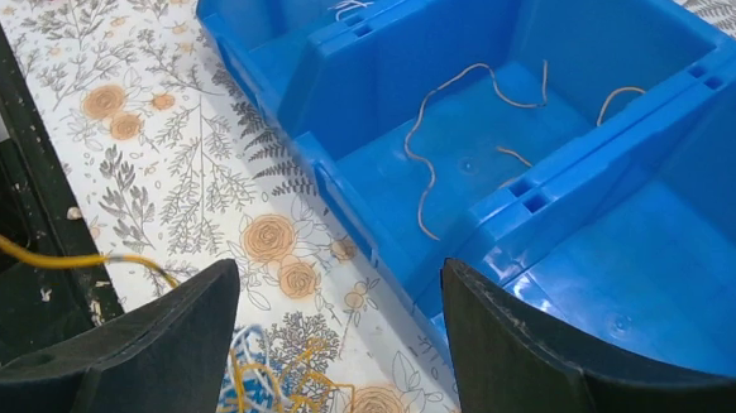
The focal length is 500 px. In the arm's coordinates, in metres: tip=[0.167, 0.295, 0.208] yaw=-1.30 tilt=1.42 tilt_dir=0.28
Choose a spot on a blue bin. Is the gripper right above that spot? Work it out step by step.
Blue bin: pixel (627, 246)
Where the gripper would land: (362, 395)
Gap right in the image ~ 0.189 m
Gap up in the image ~ 0.096 m
Image right, in the arm's axes = (cos(yaw), sin(yaw)) = (cos(-1.30), sin(-1.30)) = (0.267, -0.964)
Image up, in the arm's axes = (-sin(yaw), cos(yaw)) = (0.964, 0.267)
Move = gap right * image right + gap up * image up = 0.189 * (0.267, -0.964) + 0.096 * (0.964, 0.267) = (0.143, -0.157) m
New position = tip + move = (0.167, 0.295) + (0.143, -0.157) = (0.310, 0.138) m
Length of the move = sqrt(0.143**2 + (-0.157)**2) = 0.212 m
Lined up (within 0.02 m)? 0.212 >= 0.02, so no
